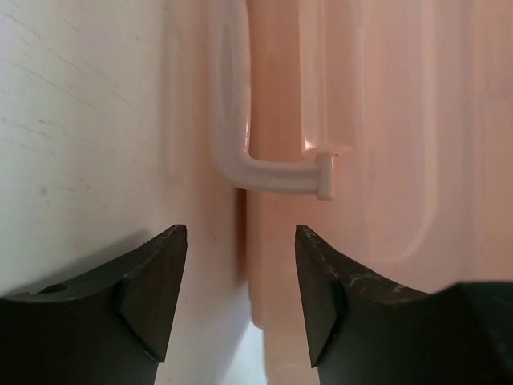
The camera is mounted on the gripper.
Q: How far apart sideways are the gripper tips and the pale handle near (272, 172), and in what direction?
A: My estimate is 15 mm to the right.
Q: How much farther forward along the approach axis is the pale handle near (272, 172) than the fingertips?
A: Looks like 14 mm.
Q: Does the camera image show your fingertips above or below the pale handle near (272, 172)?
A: In the camera image, the fingertips are below the pale handle near (272, 172).
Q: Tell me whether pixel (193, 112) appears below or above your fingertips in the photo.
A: Pixel (193, 112) appears above the fingertips in the photo.
